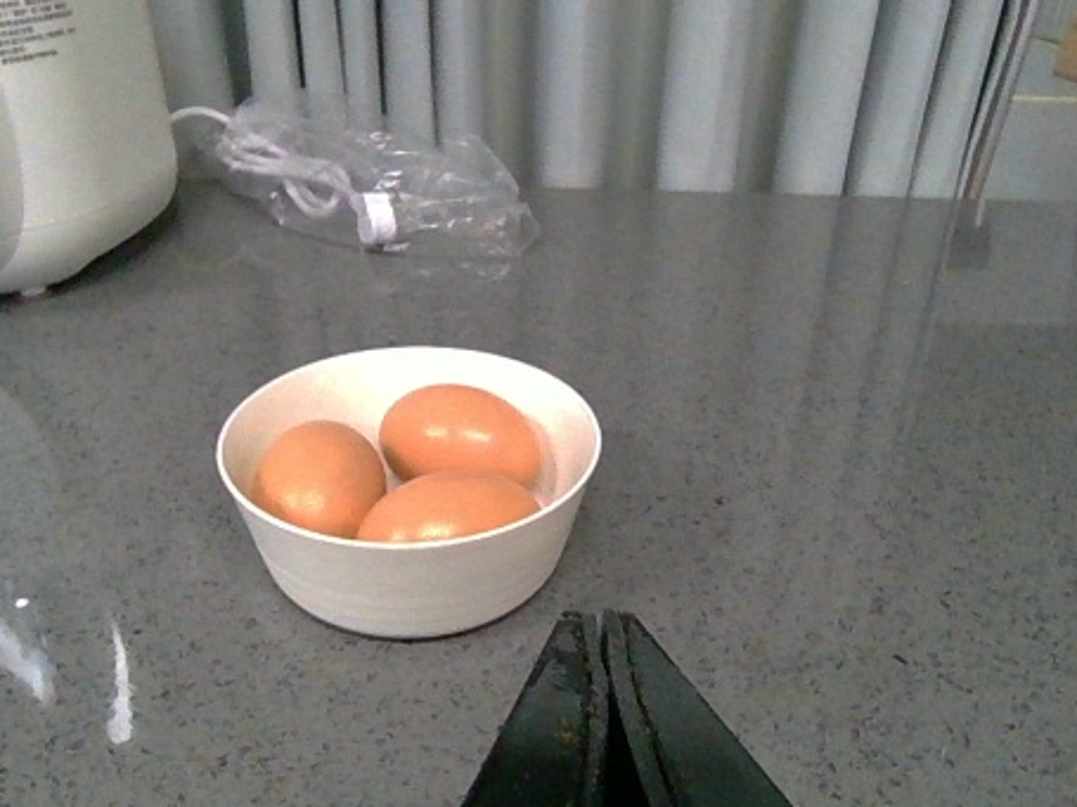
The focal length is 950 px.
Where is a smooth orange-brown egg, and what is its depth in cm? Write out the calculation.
Location: (441, 427)
Opposite edges: (379, 426), (538, 438)
Size in pixels = √((538 − 379)² + (438 − 426)²) = 159 px
Physical size ≈ 5.5 cm
Distance from the camera = focal length × physical size ÷ size in pixels = 950 × 5.5 ÷ 159 = 32.9 cm
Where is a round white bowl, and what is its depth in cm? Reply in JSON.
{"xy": [458, 583], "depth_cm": 26.0}
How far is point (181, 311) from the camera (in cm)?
49.7
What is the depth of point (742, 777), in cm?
7.4
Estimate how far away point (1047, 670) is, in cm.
27.6
